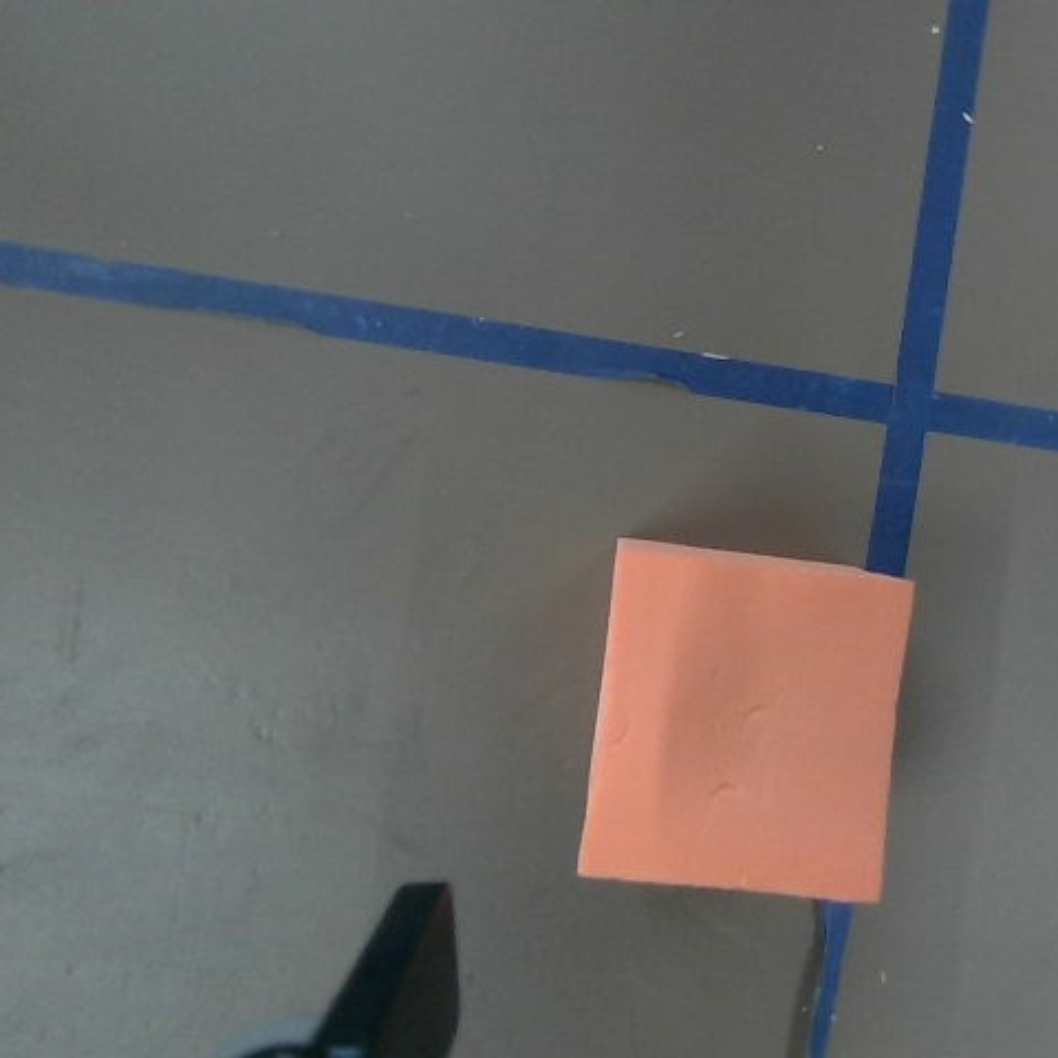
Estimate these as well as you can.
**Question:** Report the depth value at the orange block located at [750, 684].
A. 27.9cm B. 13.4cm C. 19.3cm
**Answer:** C

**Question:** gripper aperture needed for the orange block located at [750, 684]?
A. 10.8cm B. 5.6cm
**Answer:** B

